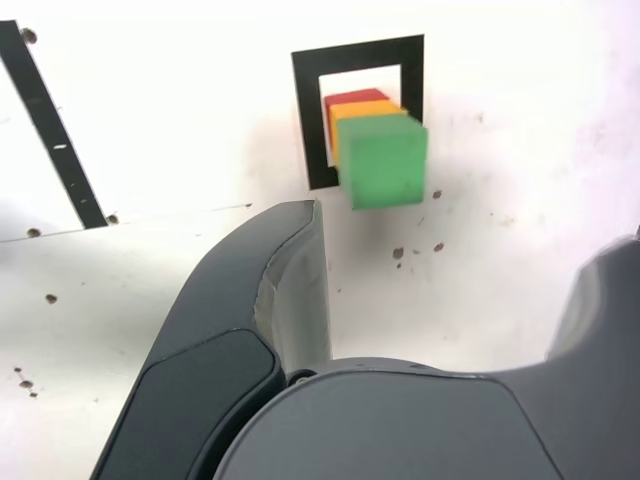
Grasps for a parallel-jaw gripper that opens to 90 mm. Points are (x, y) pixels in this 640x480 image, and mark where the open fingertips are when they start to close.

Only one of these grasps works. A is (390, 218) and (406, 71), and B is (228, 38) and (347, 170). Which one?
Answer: A

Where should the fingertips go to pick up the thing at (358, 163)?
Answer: [[296, 135], [446, 166]]

